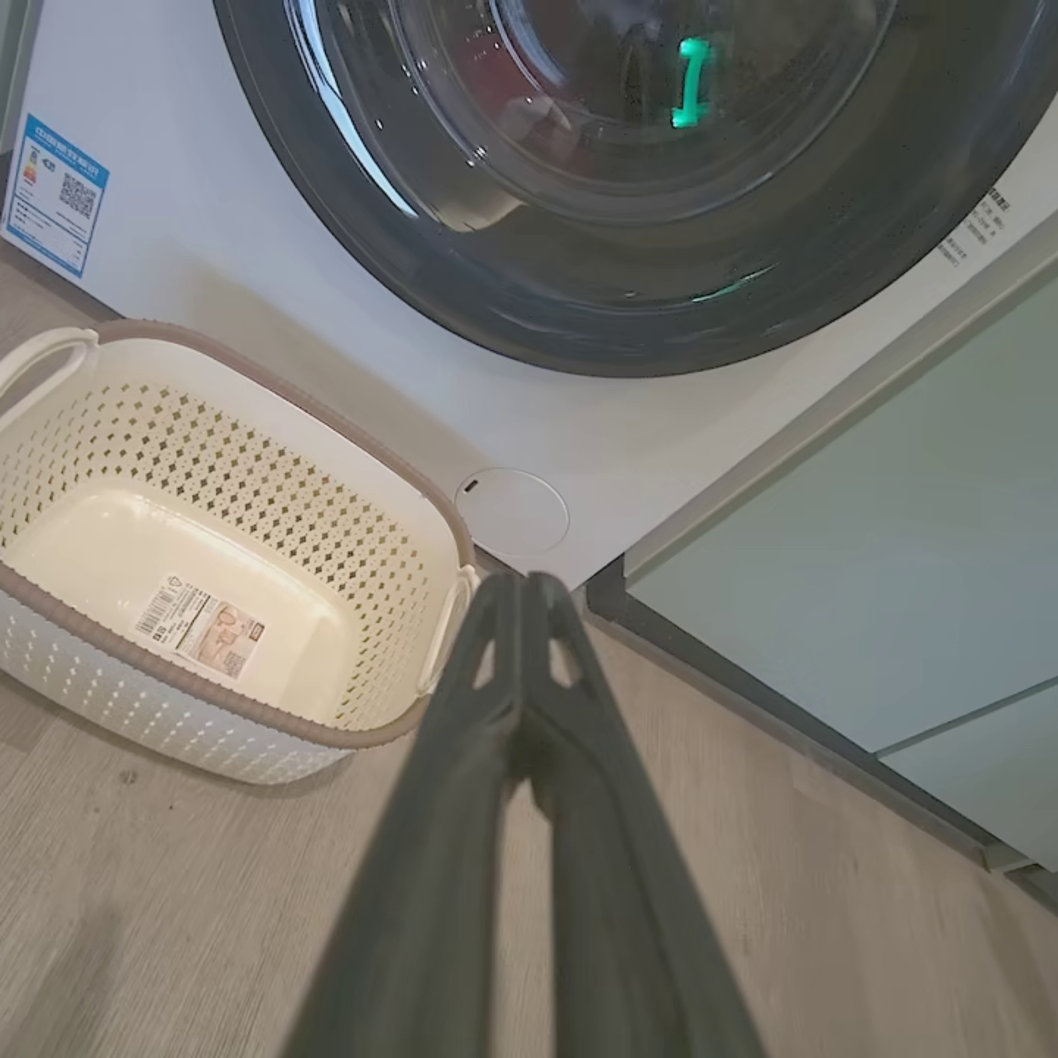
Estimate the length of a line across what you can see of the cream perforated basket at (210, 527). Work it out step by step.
True size ≈ 25.2 cm
Endpoints: (97, 723), (292, 388)
Size in pixels = √((292 − 97)² + (723 − 388)²) = 388 px
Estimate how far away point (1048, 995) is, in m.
0.97
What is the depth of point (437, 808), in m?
0.07
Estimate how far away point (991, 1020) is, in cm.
86.4
